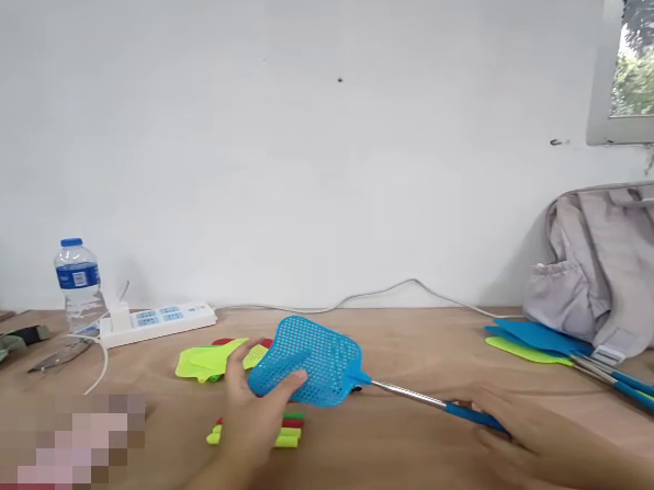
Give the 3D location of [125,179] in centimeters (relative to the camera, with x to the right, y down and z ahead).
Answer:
(-40.8, -17.5, 68.3)

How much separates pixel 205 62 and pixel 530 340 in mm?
825

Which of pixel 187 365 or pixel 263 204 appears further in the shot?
pixel 263 204

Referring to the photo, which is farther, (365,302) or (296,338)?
(365,302)

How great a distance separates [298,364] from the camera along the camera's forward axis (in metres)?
0.360

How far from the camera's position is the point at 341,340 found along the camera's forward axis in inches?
15.09

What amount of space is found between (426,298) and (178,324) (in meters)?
0.499

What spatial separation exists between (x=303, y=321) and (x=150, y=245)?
491 millimetres

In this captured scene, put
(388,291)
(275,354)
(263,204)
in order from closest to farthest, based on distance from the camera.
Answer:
(275,354) < (263,204) < (388,291)

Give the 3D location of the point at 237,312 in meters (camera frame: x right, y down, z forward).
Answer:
(-0.190, 0.187, 0.734)

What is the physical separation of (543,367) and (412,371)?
0.184 meters

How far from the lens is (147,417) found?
0.429 metres

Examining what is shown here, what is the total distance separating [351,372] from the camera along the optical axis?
0.363 metres

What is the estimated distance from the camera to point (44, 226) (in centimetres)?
74.7

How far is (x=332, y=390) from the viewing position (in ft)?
1.161

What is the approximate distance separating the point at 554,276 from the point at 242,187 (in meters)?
0.591

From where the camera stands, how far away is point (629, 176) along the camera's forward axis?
2.339 feet

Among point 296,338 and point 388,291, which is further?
point 388,291

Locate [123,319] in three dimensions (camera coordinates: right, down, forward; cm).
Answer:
(-35.6, 17.2, 60.1)

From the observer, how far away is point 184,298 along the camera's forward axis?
76.2cm

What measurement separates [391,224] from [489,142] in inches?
10.62

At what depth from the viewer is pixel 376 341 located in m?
0.599

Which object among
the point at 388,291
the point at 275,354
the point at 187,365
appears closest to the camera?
the point at 275,354
